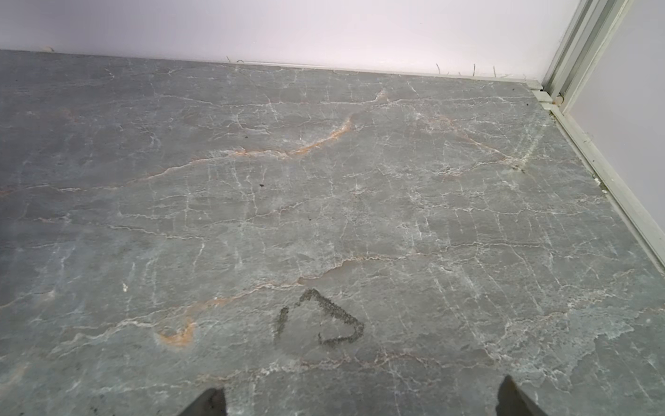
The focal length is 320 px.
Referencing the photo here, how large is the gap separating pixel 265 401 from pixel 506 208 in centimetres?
20.7

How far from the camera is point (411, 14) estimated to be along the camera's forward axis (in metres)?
0.385

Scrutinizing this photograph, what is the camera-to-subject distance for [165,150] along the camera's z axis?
281mm

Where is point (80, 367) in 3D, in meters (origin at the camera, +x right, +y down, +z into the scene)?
(-0.124, 0.075, 0.166)

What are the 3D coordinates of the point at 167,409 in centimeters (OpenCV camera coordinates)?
(-7.7, 8.9, 15.2)

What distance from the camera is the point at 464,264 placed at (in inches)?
7.99

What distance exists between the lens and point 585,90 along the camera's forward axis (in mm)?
379

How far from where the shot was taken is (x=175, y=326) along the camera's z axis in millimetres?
179

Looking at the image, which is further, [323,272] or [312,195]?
[312,195]

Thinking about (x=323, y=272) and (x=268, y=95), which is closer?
(x=323, y=272)

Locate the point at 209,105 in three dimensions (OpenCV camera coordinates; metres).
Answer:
(-0.117, -0.093, 0.327)

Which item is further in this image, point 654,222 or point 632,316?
point 654,222

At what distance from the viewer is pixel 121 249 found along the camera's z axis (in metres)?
0.214

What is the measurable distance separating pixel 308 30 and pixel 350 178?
0.771 ft

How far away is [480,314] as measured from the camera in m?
0.179

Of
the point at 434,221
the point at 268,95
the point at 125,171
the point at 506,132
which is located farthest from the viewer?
the point at 268,95

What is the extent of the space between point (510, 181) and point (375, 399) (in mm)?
200

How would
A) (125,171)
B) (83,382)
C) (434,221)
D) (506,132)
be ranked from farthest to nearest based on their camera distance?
(506,132)
(125,171)
(434,221)
(83,382)

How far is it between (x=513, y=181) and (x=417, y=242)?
0.112 metres

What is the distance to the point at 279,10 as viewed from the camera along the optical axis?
1.287 feet

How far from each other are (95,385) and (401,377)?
150 mm

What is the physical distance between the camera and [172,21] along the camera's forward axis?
405mm

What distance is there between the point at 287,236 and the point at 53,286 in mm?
134
